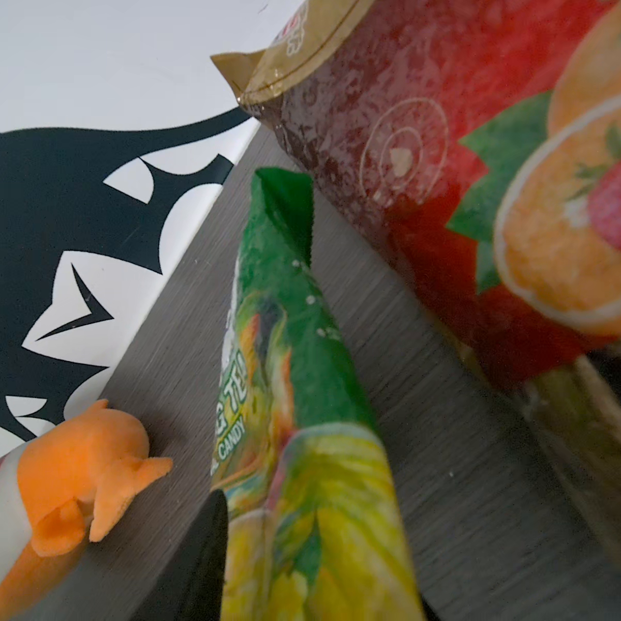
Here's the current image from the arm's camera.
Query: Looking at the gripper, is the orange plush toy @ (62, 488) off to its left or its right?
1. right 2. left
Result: 2
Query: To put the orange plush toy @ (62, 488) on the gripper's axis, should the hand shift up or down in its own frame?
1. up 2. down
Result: 2
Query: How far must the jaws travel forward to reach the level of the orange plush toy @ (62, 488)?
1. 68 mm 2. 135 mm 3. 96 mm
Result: 3
